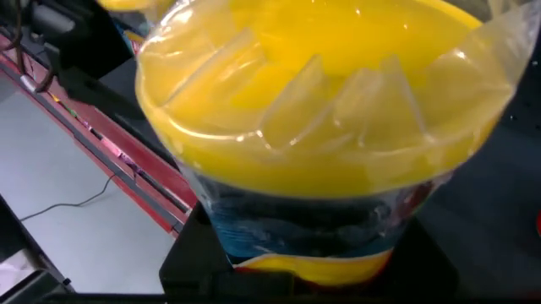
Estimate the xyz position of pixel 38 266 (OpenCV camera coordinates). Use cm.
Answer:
(-36.8, 18.1, 45.0)

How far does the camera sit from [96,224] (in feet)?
4.31

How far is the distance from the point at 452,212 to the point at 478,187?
0.05 meters

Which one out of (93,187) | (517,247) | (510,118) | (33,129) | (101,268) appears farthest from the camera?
(33,129)

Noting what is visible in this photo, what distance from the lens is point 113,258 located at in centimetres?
121.9

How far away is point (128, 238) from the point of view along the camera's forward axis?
1254mm

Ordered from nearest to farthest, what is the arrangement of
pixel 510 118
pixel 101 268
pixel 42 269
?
pixel 510 118 → pixel 42 269 → pixel 101 268

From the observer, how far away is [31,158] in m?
1.57

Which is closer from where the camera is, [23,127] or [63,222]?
[63,222]

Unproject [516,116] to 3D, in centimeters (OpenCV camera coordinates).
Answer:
(30.1, -4.6, 33.5)

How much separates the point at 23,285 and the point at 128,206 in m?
0.96

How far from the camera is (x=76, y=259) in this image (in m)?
1.25

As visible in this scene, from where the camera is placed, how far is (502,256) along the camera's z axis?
25.6 centimetres

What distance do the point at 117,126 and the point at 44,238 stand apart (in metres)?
1.32

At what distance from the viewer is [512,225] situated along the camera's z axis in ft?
0.89

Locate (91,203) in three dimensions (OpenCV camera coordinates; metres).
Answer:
(-0.867, 0.245, 1.373)

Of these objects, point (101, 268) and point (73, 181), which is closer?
point (101, 268)

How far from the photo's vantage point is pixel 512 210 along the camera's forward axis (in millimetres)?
281

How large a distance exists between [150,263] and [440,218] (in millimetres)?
1198

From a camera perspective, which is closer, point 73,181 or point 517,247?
point 517,247

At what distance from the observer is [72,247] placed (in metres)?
1.28

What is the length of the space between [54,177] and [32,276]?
1.31m

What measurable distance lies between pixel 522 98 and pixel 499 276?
0.21 m
